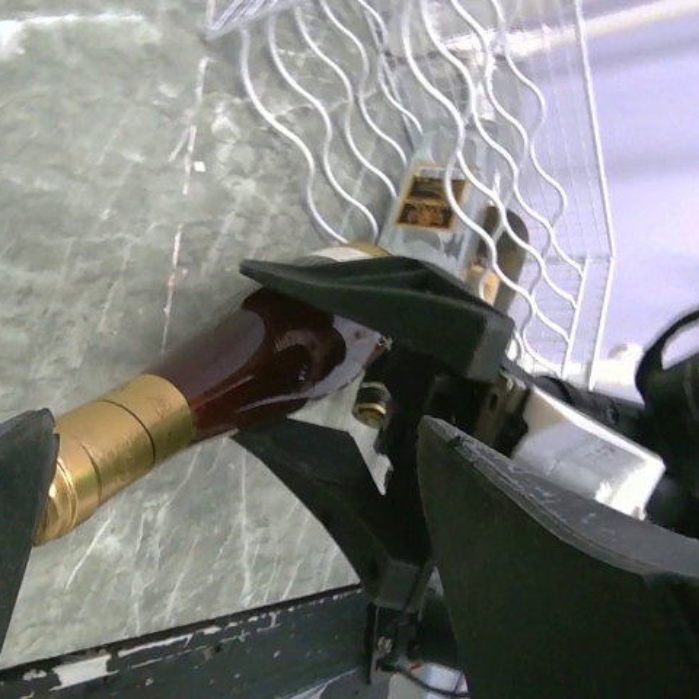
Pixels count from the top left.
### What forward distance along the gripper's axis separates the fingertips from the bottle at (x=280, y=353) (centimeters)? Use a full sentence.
Along the tool axis, the bottle at (x=280, y=353) sits beyond the tool tip by 7.8 centimeters.

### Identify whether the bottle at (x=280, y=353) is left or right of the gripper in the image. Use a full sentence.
Horizontally, the bottle at (x=280, y=353) is offset from the gripper to the right.

